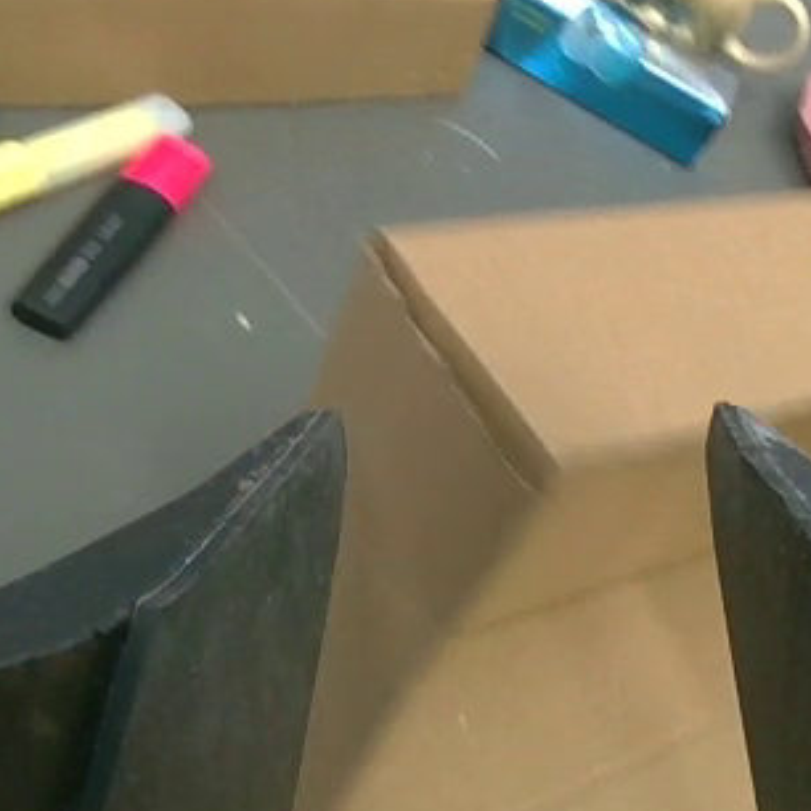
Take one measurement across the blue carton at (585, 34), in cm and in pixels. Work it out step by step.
True size ≈ 5.8 cm
Edges: (552, 89), (605, 1)
Size in pixels = sqrt((605 - 552)^2 + (89 - 1)^2) = 103 px
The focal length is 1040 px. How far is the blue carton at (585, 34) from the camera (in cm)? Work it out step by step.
Distance = focal length * true size / size in pixels = 1040 * 5.8 / 103 = 58.6 cm
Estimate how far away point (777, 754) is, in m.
0.107
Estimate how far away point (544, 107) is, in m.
0.581
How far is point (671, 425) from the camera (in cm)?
18.0
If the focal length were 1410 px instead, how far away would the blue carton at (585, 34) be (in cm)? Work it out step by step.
Distance = focal length * true size / size in pixels = 1410 * 5.8 / 103 = 79.4 cm
